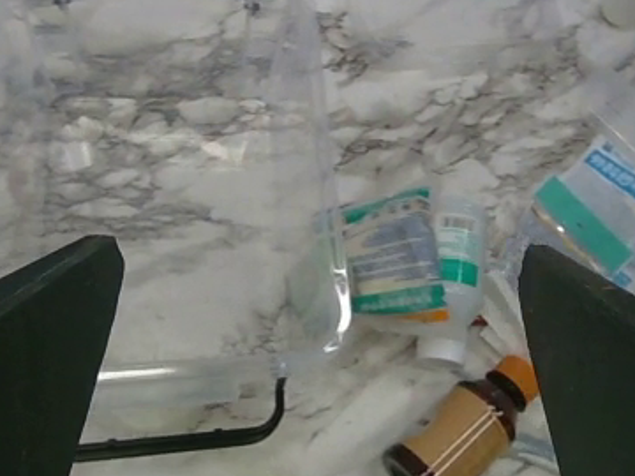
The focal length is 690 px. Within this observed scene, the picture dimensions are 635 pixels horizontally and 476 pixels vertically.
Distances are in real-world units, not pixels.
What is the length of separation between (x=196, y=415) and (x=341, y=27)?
0.294m

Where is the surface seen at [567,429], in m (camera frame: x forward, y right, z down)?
(0.119, 0.042, 0.032)

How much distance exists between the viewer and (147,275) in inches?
16.69

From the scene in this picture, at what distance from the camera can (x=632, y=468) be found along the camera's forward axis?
93 mm

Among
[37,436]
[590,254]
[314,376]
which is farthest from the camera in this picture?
[590,254]

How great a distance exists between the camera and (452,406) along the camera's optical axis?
39.1 cm

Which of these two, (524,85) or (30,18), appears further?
(524,85)

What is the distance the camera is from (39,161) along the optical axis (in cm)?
43.6

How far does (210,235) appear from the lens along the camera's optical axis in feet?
1.442

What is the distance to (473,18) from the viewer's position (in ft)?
1.761

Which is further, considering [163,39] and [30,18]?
[163,39]

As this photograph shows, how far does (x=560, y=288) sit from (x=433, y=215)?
307 millimetres

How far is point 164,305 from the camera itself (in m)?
0.420

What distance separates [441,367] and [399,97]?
7.64 inches

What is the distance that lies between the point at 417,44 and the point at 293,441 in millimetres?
300

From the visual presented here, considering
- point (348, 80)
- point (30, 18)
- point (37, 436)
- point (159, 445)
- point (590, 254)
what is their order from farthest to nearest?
point (348, 80) > point (590, 254) > point (30, 18) > point (159, 445) > point (37, 436)

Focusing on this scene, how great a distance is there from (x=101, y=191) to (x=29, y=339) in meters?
0.341

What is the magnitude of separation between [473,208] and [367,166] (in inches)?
3.28

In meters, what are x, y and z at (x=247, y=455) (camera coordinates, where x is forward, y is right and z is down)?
(0.400, -0.039, 0.121)

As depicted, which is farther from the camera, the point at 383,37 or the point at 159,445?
the point at 383,37

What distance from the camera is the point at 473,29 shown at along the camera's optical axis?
0.533 meters

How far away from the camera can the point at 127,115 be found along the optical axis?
45.7 cm

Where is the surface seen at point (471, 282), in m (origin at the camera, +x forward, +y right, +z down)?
(0.411, 0.092, 0.026)
